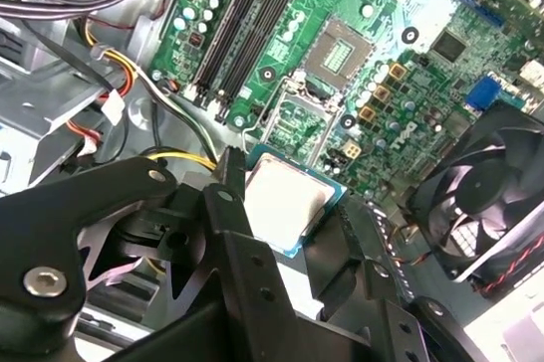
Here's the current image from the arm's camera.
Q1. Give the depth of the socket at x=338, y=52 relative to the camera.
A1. 28.7 cm

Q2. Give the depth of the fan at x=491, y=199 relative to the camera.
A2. 22.6 cm

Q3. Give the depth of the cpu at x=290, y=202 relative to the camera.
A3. 14.7 cm

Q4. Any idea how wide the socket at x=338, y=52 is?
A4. 3.9 cm

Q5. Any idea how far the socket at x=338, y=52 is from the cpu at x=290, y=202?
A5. 18.9 cm

